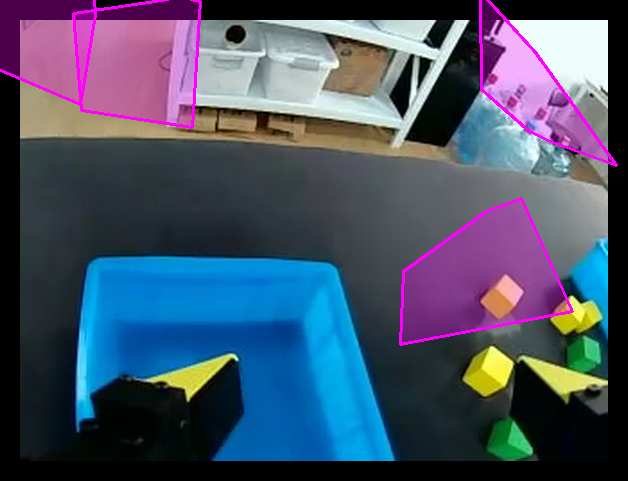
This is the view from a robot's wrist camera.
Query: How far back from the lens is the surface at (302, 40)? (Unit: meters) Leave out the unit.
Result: 1.49
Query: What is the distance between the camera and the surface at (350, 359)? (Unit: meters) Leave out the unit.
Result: 0.23
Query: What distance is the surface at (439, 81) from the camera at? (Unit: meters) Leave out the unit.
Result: 1.65
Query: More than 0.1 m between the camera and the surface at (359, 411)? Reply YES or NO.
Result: YES
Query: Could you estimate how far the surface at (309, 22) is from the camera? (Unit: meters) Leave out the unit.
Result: 1.25
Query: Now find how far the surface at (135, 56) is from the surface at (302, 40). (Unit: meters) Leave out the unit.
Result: 1.03
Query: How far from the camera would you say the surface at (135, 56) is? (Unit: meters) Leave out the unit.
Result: 1.78
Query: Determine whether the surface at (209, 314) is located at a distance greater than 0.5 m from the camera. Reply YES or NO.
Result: NO
